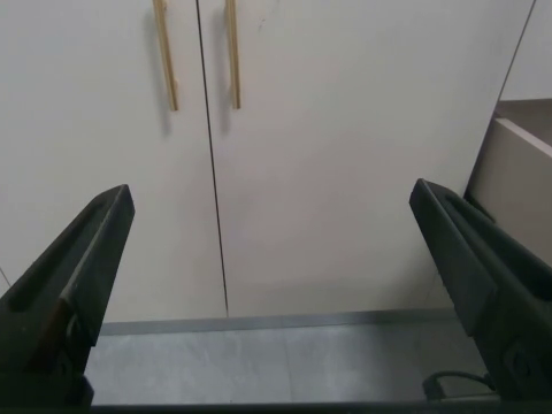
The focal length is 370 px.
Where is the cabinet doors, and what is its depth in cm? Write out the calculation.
Position in the image: (340, 137)
Edge pixels: (214, 158), (475, 158)
Span in pixels = 475 − 214 = 261 px
Physical span ≈ 40.4 cm
Distance from the camera = focal length × physical span / span in pixels = 370 × 40.4 / 261 = 57.3 cm
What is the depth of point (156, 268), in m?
0.663
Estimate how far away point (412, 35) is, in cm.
45.7
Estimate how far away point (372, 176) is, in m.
0.578
